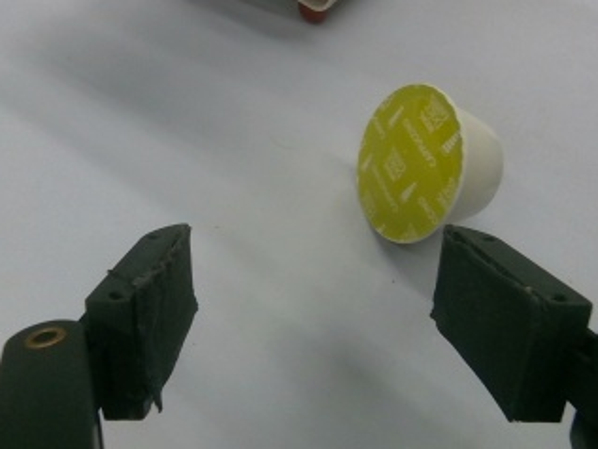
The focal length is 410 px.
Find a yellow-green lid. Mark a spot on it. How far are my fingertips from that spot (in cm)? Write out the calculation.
Where the fingertips would meet: pixel (309, 246), depth ~ 11.2 cm
Yellow-green lid: pixel (412, 148), depth ~ 13.7 cm
Ahead = object depth - fingertip depth = 13.7 - 11.2 = 2.5 cm
Right of the fingertips ~ 3.6 cm
Down from the fingertips ~ -3.1 cm
Distance = sqrt(ahead**2 + right**2 + down**2) = sqrt(2.5**2 + 3.6**2 + (-3.1)**2) = 5.4 cm
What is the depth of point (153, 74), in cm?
19.9
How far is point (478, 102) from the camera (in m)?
0.202
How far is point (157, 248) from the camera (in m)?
0.085
